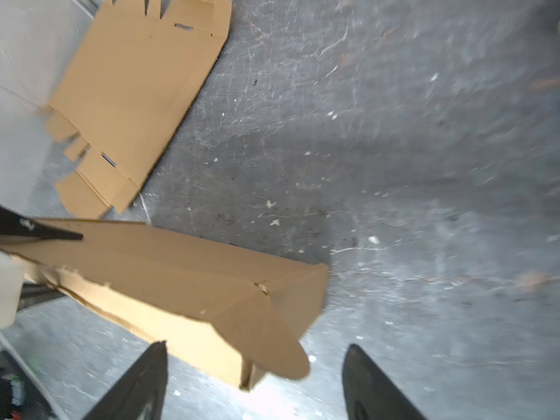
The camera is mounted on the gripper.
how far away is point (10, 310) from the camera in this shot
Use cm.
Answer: 12
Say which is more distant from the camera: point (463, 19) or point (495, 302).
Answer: point (463, 19)
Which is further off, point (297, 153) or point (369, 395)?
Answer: point (297, 153)
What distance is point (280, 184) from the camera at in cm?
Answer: 33
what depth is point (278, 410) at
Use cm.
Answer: 28
